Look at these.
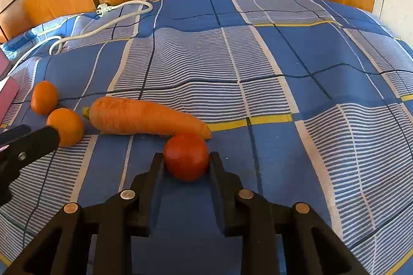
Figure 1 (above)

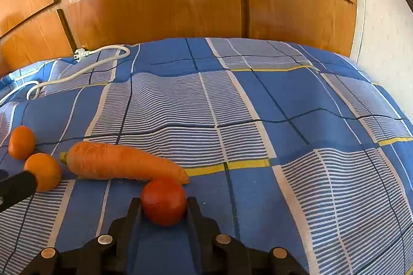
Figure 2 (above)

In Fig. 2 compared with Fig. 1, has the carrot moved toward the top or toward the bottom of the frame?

toward the bottom

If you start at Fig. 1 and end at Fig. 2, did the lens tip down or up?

up

